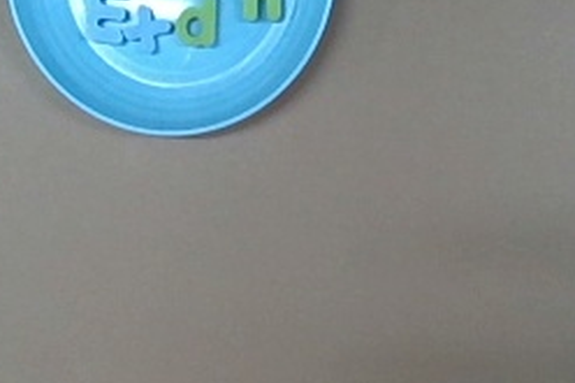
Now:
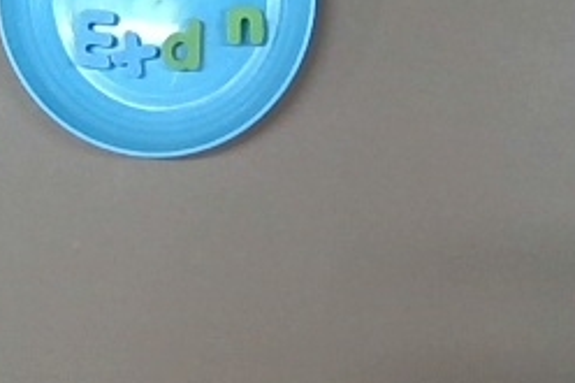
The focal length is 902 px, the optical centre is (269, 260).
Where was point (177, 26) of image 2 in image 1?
[192, 1]
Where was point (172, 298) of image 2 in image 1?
[183, 280]
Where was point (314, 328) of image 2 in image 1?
[327, 312]
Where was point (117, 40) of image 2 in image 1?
[130, 14]
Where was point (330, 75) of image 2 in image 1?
[348, 53]
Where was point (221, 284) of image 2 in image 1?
[233, 266]
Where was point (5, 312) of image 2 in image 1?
[13, 292]
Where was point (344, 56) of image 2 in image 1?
[363, 34]
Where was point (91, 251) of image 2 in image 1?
[101, 231]
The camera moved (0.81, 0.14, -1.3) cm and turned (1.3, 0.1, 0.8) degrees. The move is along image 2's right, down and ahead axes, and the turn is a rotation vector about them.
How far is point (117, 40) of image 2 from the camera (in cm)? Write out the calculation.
In image 1: (130, 14)
Lens distortion: small
With the camera's turn undone = (130, 14) rotated by (-1.3, -0.1, -0.8) degrees = (126, 38)
Shift in x = 126 - 117 = 9 px, too small to triangulate
Depth ≈ 57.7 cm
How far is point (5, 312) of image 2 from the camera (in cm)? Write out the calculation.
In image 1: (13, 292)
Lens distortion: small
With the camera's turn undone = (13, 292) rotated by (-1.3, -0.1, -0.8) degrees = (12, 316)
Shift in x = 12 - 5 = 7 px, too small to triangulate
Depth ≈ 61.0 cm
